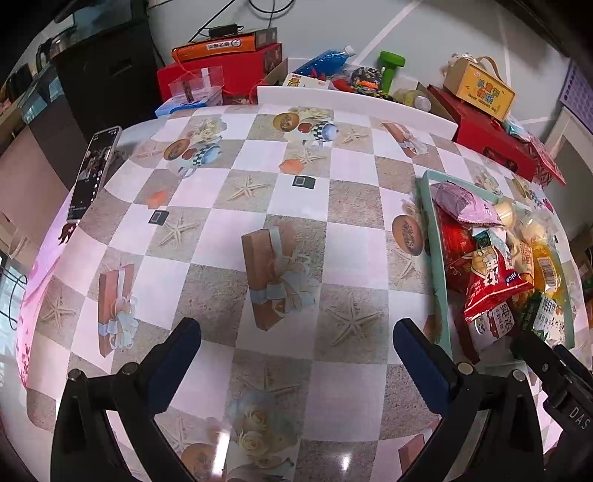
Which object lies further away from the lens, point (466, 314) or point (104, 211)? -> point (104, 211)
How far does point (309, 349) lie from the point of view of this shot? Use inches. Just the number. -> 6.6
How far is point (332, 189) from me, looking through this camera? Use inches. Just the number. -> 9.9
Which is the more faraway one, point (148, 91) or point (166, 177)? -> point (148, 91)
